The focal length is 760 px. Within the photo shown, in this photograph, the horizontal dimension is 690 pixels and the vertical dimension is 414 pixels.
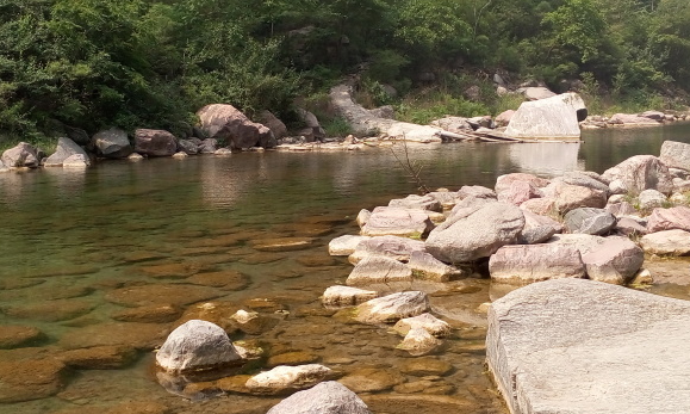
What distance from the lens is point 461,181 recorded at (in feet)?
52.2

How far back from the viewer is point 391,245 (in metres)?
8.39

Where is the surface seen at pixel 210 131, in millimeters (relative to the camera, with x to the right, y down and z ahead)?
(-4302, -2402, 24037)

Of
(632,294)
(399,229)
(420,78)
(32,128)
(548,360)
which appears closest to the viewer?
(548,360)

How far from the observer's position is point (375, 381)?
5050 mm

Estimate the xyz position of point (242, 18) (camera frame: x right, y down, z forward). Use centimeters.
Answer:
(-397, -728, 2885)

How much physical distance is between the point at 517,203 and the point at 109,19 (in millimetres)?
15220

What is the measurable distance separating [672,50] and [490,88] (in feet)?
58.7

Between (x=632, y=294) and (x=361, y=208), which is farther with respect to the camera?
(x=361, y=208)

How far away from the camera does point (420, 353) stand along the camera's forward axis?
5607mm

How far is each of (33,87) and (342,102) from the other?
1383 cm

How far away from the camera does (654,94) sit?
152 feet

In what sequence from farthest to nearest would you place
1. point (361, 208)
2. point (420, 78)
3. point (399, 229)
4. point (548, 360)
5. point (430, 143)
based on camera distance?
point (420, 78) → point (430, 143) → point (361, 208) → point (399, 229) → point (548, 360)

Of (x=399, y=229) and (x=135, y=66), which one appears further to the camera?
(x=135, y=66)

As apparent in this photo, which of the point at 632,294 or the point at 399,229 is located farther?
the point at 399,229

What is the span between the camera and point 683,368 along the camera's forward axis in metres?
4.26

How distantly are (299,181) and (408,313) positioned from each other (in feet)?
32.1

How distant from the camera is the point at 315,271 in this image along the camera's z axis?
8085 mm

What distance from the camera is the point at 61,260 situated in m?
8.50

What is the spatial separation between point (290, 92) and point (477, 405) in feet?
77.9

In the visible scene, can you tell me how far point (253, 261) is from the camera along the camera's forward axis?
338 inches

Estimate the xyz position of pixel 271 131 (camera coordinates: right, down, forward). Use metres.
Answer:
(-2.49, -2.54, 25.41)

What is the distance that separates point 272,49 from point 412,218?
19067mm
